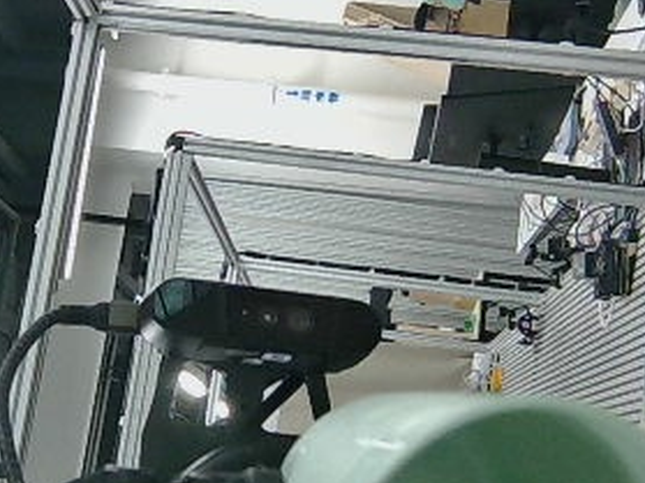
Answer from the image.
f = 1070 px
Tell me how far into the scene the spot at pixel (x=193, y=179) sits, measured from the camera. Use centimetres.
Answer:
About 230.2 centimetres
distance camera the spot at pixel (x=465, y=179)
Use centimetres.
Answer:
About 229.7 centimetres
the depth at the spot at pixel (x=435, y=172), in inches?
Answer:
About 90.5 inches
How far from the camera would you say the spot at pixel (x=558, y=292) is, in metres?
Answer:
About 2.966 metres
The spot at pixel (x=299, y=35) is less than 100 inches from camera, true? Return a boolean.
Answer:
True
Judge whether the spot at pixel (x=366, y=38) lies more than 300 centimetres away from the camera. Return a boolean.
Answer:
False
